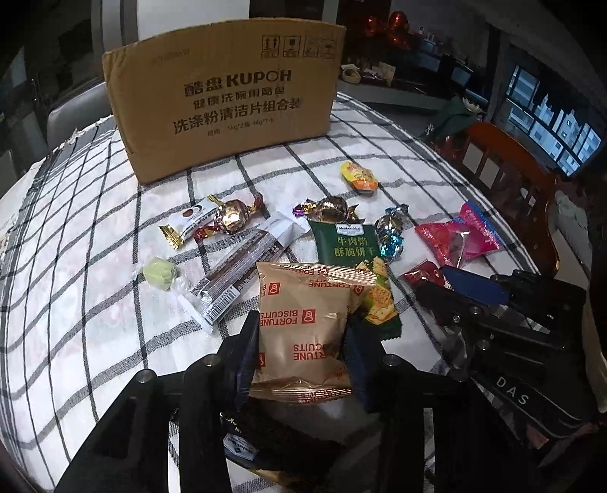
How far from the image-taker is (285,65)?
0.542 ft

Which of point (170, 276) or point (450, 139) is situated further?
point (450, 139)

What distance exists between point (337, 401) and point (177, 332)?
4.14 inches

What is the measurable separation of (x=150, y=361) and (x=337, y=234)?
0.152 metres

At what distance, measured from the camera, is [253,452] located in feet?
0.285

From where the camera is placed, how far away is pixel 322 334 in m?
0.096

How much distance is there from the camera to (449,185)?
24.6 centimetres

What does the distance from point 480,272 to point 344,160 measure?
18.8 cm

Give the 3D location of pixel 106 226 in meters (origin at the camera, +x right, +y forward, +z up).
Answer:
(-0.190, 0.167, 0.031)

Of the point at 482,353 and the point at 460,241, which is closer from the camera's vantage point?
the point at 482,353

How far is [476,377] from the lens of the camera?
6.8 centimetres

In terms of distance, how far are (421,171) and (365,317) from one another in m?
0.221

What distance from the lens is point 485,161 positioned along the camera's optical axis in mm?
383

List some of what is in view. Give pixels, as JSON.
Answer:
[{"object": "checked tablecloth", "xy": [95, 228]}]

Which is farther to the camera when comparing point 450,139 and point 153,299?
point 450,139

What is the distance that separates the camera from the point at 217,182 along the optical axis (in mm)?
207

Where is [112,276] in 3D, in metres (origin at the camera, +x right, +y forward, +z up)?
(-0.150, 0.141, -0.015)

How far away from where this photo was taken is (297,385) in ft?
0.308
